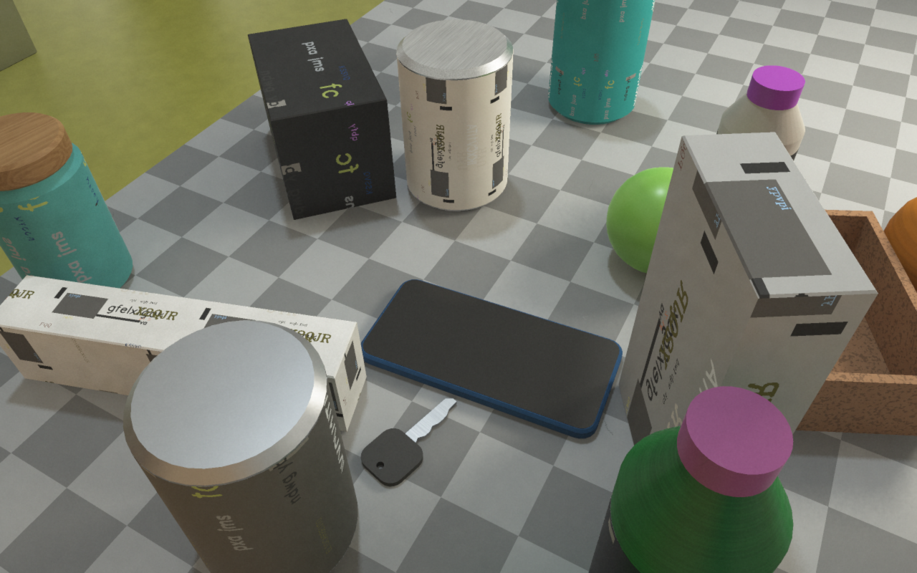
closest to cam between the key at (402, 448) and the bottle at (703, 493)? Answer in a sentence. Between the key at (402, 448) and the bottle at (703, 493), the one that comes first in depth is the bottle.
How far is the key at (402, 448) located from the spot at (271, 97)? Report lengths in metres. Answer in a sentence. Taking depth into account, the key at (402, 448) and the spot at (271, 97) are 0.243 metres apart.
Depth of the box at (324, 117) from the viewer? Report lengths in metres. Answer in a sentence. Seen from the camera, the box at (324, 117) lies at a depth of 0.446 metres.
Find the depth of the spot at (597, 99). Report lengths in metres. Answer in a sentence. From where the picture was taken, the spot at (597, 99) is about 0.549 metres away.
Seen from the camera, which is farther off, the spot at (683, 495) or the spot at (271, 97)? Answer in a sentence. In this photo, of the spot at (683, 495) and the spot at (271, 97), the more distant one is the spot at (271, 97).
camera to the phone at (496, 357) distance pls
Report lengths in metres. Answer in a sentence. The phone at (496, 357) sits 0.396 metres from the camera.
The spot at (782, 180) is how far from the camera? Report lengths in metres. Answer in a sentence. Measured from the camera, the spot at (782, 180) is 0.253 metres away.
